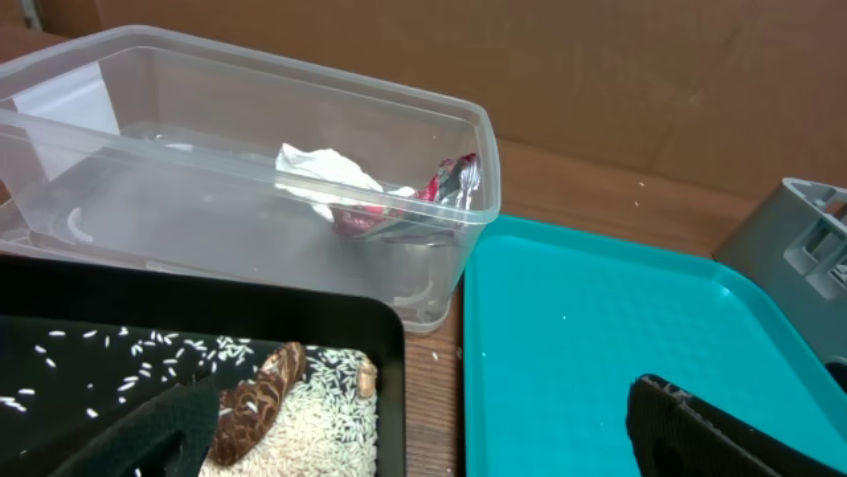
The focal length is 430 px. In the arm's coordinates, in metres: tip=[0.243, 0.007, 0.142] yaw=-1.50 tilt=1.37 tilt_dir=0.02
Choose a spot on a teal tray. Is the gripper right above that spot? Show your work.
Teal tray: at (596, 310)
Going straight down, the gripper lands: below the image
Gap right in the image ≈ 0.183 m
Gap up in the image ≈ 0.197 m
Image right, in the arm's axes = (cos(yaw), sin(yaw)) = (cos(-1.50), sin(-1.50)) = (0.071, -0.997)
Image up, in the arm's axes = (-sin(yaw), cos(yaw)) = (0.997, 0.071)
Move = gap right × image right + gap up × image up = 0.183 × (0.071, -0.997) + 0.197 × (0.997, 0.071) = (0.209, -0.168) m
Goal = tip + move = (0.243, 0.007) + (0.209, -0.168) = (0.452, -0.161) m
Length of the move = √(0.209² + (-0.168)²) = 0.268 m
Lined up (within 0.02 m)? 0.268 ≥ 0.02, so no
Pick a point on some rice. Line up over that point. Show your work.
Rice: at (319, 443)
Going straight down, the gripper lands: below the image
Gap right in the image ≈ -0.021 m
Gap up in the image ≈ 0.059 m
Image right, in the arm's axes = (cos(yaw), sin(yaw)) = (cos(-1.50), sin(-1.50)) = (0.071, -0.997)
Image up, in the arm's axes = (-sin(yaw), cos(yaw)) = (0.997, 0.071)
Move = gap right × image right + gap up × image up = -0.021 × (0.071, -0.997) + 0.059 × (0.997, 0.071) = (0.057, 0.025) m
Goal = tip + move = (0.243, 0.007) + (0.057, 0.025) = (0.300, 0.032) m
Length of the move = √(0.057² + 0.025²) = 0.062 m
Already lined up (within 0.02 m)? 0.062 ≥ 0.02, so no
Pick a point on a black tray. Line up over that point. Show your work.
Black tray: at (95, 296)
Going straight down, the gripper lands: below the image
Gap right in the image ≈ -0.161 m
Gap up in the image ≈ 0.118 m
Image right, in the arm's axes = (cos(yaw), sin(yaw)) = (cos(-1.50), sin(-1.50)) = (0.071, -0.997)
Image up, in the arm's axes = (-sin(yaw), cos(yaw)) = (0.997, 0.071)
Move = gap right × image right + gap up × image up = -0.161 × (0.071, -0.997) + 0.118 × (0.997, 0.071) = (0.106, 0.169) m
Goal = tip + move = (0.243, 0.007) + (0.106, 0.169) = (0.349, 0.176) m
Length of the move = √(0.106² + 0.169²) = 0.199 m
Already lined up (within 0.02 m)? 0.199 ≥ 0.02, so no
